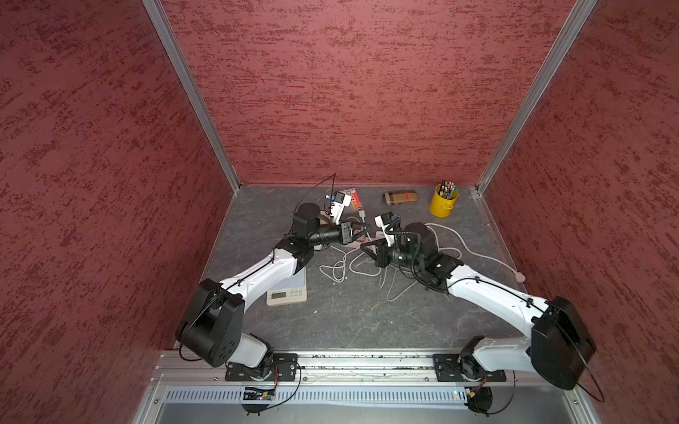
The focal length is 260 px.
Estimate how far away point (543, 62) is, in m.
0.840
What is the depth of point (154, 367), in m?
0.754
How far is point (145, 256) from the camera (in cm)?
71.0
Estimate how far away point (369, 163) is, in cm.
115.9
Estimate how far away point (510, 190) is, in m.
1.052
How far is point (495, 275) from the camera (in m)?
0.945
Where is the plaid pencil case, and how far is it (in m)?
(395, 197), 1.148 m
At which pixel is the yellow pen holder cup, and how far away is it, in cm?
(445, 193), 99.9 cm
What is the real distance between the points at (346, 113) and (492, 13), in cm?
52.3
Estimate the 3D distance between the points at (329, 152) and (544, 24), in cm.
81.2
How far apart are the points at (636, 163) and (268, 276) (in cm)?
88.0
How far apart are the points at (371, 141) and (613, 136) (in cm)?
71.3
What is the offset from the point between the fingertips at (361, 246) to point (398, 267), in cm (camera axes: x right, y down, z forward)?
10.1, 5.1, -6.1
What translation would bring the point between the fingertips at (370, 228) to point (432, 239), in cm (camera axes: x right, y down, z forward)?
13.8, 1.8, -13.9
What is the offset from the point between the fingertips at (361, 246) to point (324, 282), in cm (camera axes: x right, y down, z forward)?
-12.4, 15.1, 14.5
